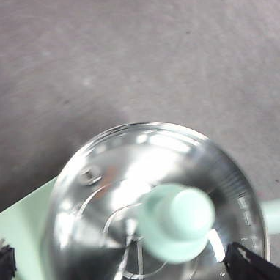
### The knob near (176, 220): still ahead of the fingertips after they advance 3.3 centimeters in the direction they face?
yes

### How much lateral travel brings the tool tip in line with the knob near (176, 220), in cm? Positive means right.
3.0

